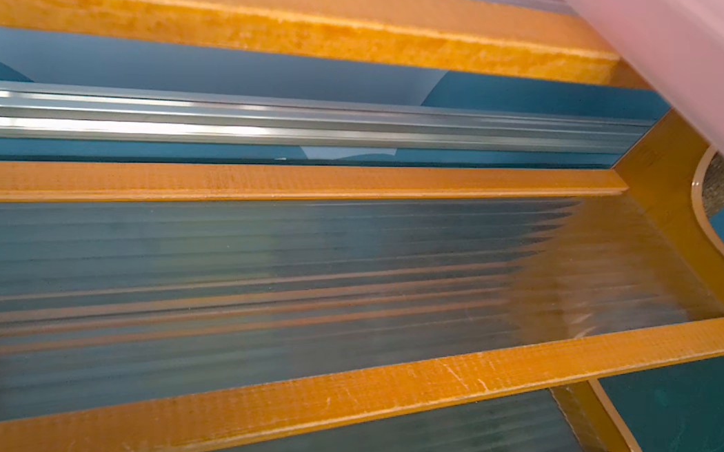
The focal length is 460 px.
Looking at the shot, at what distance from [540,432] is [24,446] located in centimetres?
38.6

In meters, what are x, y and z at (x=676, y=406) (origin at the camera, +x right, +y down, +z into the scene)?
(0.290, 0.162, 0.512)

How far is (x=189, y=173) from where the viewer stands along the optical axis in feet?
0.77

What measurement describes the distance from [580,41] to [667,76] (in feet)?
0.07

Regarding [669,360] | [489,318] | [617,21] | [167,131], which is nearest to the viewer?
[617,21]

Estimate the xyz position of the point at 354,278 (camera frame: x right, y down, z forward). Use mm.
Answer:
(-6, 27, 247)

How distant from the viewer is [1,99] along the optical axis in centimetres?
29.6

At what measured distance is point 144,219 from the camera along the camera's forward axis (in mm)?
213

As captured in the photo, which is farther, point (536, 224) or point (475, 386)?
point (536, 224)

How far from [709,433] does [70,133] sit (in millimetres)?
625

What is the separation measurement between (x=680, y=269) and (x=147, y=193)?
0.35 metres

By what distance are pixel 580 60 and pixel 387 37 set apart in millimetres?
59

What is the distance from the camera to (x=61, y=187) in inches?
7.84

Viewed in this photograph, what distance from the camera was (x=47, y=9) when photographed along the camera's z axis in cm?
7.4

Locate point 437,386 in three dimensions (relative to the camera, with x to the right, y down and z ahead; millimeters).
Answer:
(32, 69, 220)

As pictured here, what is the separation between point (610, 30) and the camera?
0.15m

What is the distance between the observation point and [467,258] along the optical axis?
290mm

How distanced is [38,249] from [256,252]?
102mm

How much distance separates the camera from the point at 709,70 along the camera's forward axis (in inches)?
5.08

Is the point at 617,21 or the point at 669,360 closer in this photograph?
the point at 617,21

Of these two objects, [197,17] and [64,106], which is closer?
[197,17]

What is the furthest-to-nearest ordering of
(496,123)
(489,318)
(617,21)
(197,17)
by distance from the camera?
(496,123) → (489,318) → (617,21) → (197,17)

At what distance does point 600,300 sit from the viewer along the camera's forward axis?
0.31 meters
